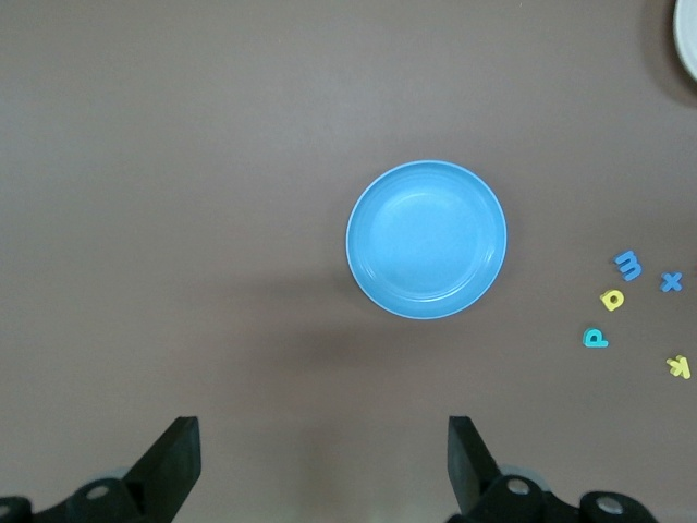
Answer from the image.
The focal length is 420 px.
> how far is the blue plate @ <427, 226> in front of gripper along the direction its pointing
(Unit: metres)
About 0.376 m.
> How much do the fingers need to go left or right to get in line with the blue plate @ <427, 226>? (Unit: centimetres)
Right by 10.5 cm.
